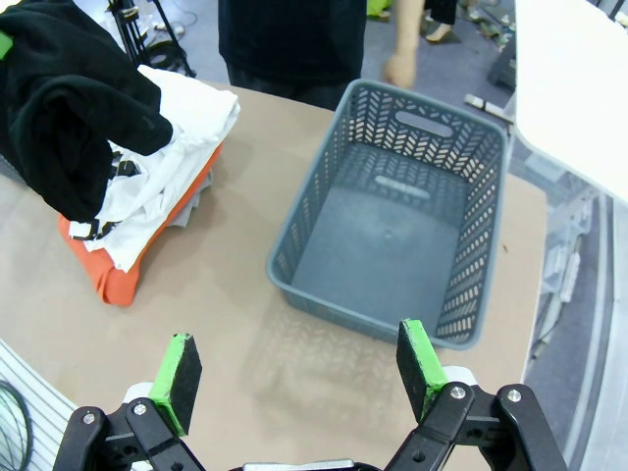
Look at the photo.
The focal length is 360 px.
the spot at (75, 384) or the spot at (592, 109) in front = spot at (75, 384)
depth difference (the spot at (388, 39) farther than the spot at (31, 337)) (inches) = 61
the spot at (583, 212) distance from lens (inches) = 56
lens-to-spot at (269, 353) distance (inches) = 17
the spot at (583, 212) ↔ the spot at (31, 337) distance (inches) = 82
